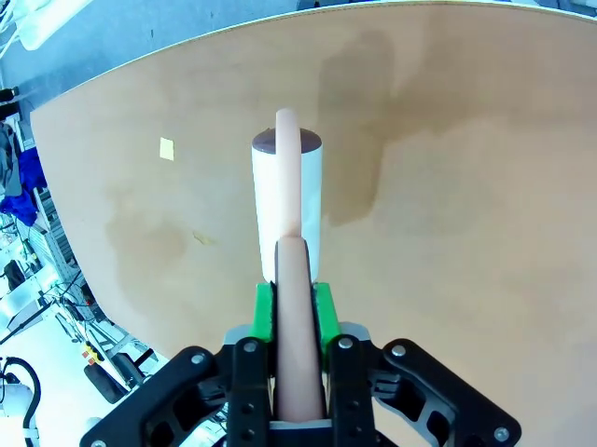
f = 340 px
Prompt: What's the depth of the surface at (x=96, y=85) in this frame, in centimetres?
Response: Its depth is about 37.8 centimetres.

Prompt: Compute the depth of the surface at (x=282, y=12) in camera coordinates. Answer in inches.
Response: The depth is 38.8 inches.

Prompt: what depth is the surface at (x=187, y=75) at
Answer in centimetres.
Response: 29.2 centimetres or so.

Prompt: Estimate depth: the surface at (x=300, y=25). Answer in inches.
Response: 8.6 inches or so.

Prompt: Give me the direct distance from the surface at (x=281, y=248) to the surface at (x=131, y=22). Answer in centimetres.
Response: Straight line: 182.8 centimetres.

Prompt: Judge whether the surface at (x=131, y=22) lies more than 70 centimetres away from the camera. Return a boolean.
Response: True

